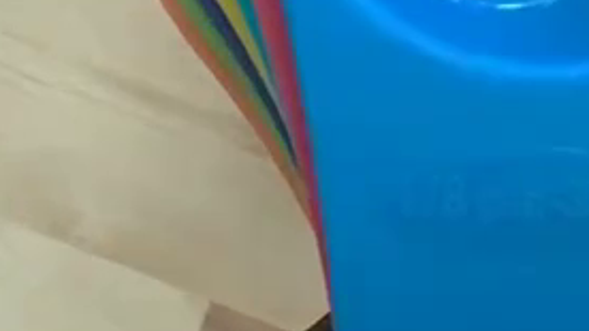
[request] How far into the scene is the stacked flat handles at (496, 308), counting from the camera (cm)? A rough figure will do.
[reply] 7
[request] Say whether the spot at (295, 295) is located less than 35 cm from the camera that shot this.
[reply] yes
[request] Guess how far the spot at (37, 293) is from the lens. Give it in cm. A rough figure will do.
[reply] 19
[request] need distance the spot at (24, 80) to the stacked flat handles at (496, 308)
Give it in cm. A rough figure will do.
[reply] 14
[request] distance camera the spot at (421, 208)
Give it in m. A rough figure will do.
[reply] 0.06
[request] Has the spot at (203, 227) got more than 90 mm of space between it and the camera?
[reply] yes
